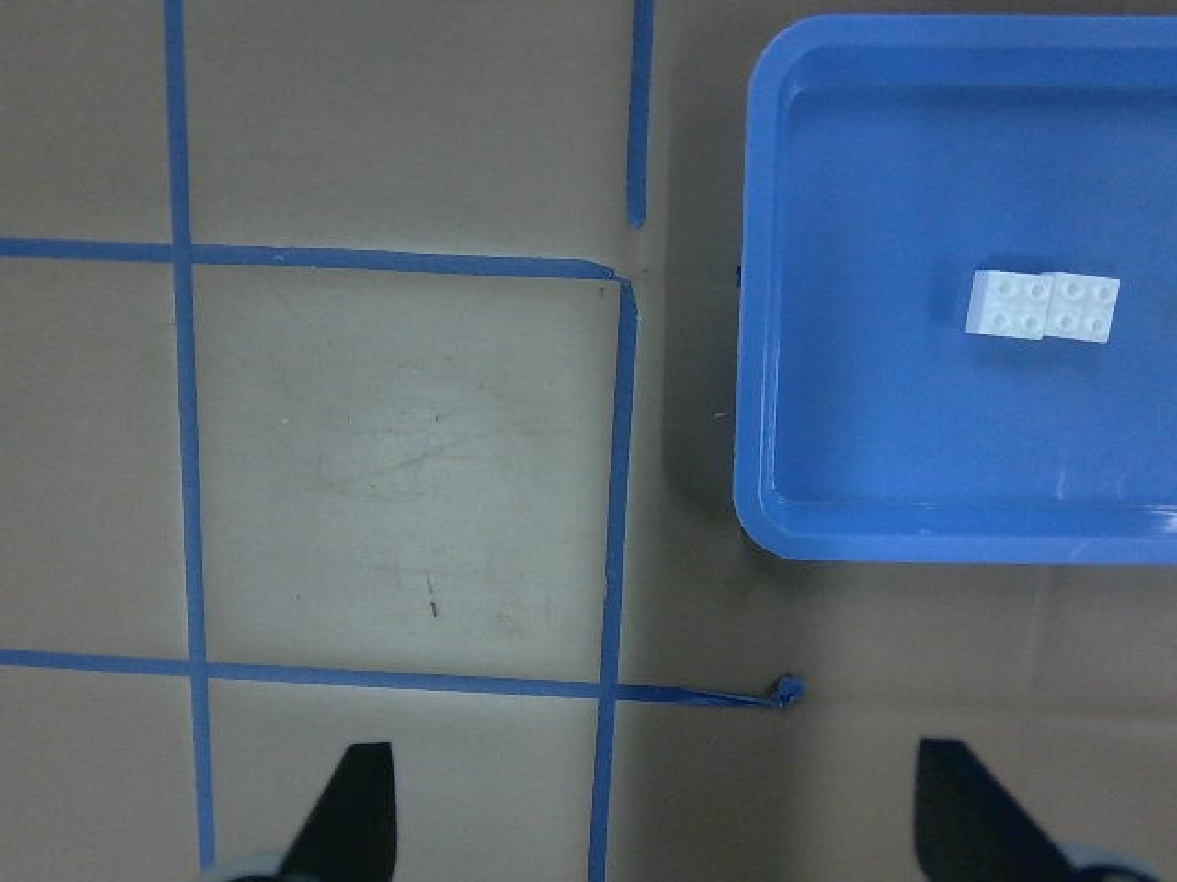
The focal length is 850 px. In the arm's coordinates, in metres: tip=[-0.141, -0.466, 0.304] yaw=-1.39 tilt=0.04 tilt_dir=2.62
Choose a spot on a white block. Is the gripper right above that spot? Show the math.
White block: at (1012, 302)
Where the gripper would land: (633, 467)
Gap right in the picture ≈ 0.191 m
Gap up in the picture ≈ 0.086 m
Picture right, in the arm's axes = (cos(yaw), sin(yaw)) = (cos(-1.39), sin(-1.39)) = (0.180, -0.984)
Picture up, in the arm's axes = (-sin(yaw), cos(yaw)) = (0.984, 0.180)
Move = gap right * picture right + gap up * picture up = 0.191 * (0.180, -0.984) + 0.086 * (0.984, 0.180) = (0.119, -0.172) m
Goal = tip + move = (-0.141, -0.466) + (0.119, -0.172) = (-0.022, -0.638) m
Distance to move = sqrt(0.119^2 + (-0.172)^2) = 0.209 m
Lined up (within 0.02 m)? 0.209 >= 0.02, so no
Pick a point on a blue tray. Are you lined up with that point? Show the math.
Blue tray: at (929, 147)
Where the gripper would land: (633, 467)
Gap right in the picture ≈ 0.153 m
Gap up in the picture ≈ 0.165 m
Picture right, in the arm's axes = (cos(yaw), sin(yaw)) = (cos(-1.39), sin(-1.39)) = (0.180, -0.984)
Picture up, in the arm's axes = (-sin(yaw), cos(yaw)) = (0.984, 0.180)
Move = gap right * picture right + gap up * picture up = 0.153 * (0.180, -0.984) + 0.165 * (0.984, 0.180) = (0.190, -0.121) m
Goal = tip + move = (-0.141, -0.466) + (0.190, -0.121) = (0.049, -0.587) m
Distance to move = sqrt(0.190^2 + (-0.121)^2) = 0.225 m
Lined up (within 0.02 m)? 0.225 >= 0.02, so no
